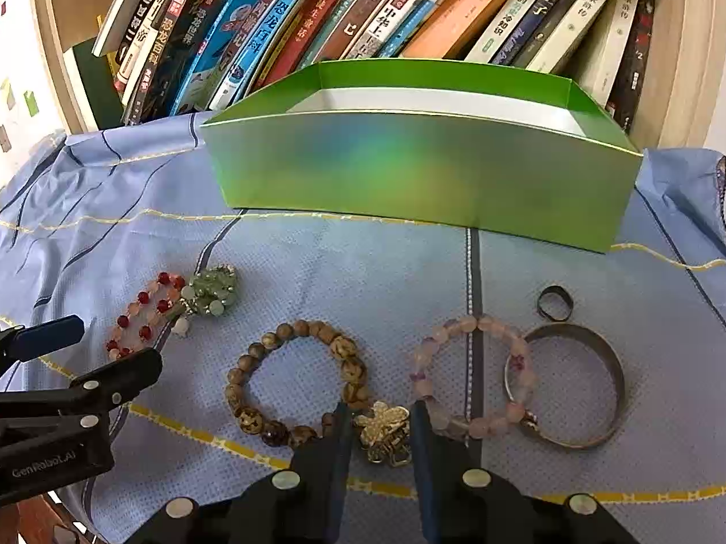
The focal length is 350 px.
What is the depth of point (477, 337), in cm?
16.0
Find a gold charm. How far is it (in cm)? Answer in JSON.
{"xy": [385, 432], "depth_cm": 12.5}
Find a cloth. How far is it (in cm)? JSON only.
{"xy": [105, 210], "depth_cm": 29.3}
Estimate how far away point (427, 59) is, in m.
0.281
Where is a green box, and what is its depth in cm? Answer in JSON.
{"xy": [496, 148], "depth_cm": 16.1}
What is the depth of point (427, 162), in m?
0.180
